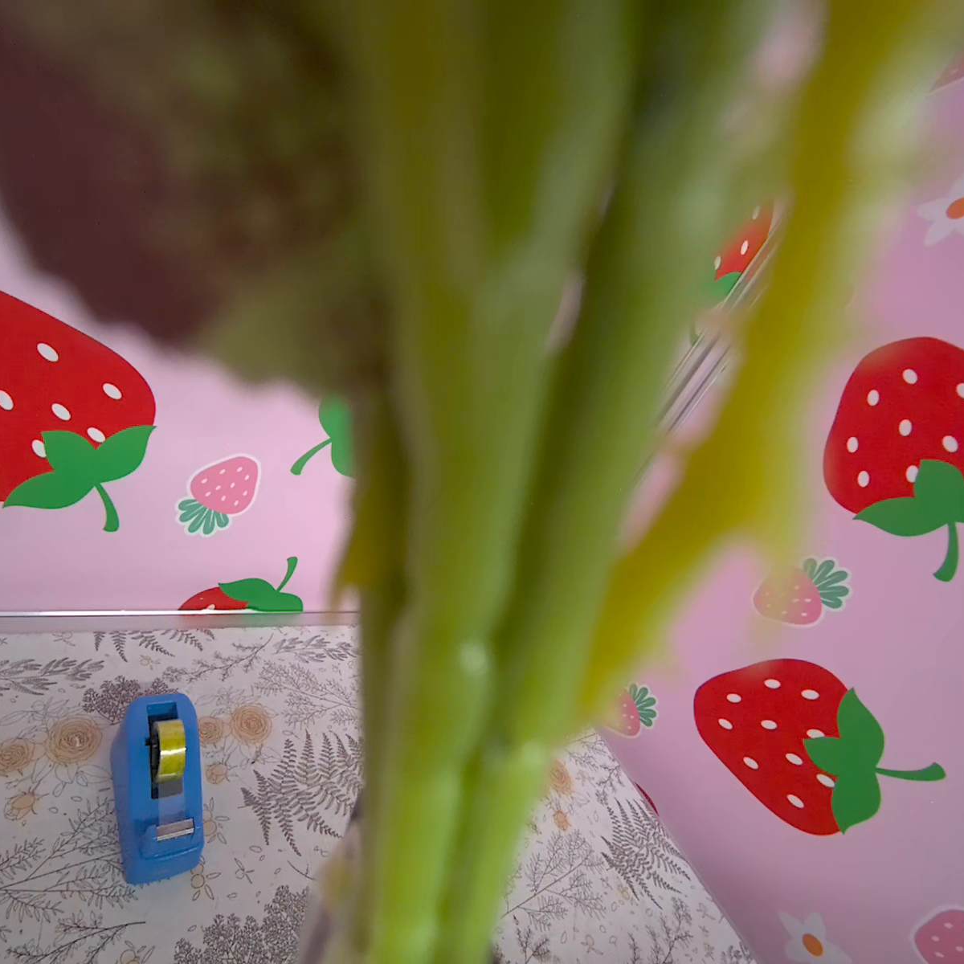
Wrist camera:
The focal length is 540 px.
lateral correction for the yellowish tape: Left by 7.1 inches.
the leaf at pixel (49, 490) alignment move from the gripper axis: Left by 11.1 inches; down by 4.0 inches.
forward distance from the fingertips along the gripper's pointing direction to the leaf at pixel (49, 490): 12.9 inches.
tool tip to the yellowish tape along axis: 9.2 inches.
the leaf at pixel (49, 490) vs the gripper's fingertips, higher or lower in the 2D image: Higher.
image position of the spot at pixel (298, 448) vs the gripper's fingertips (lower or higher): Higher.
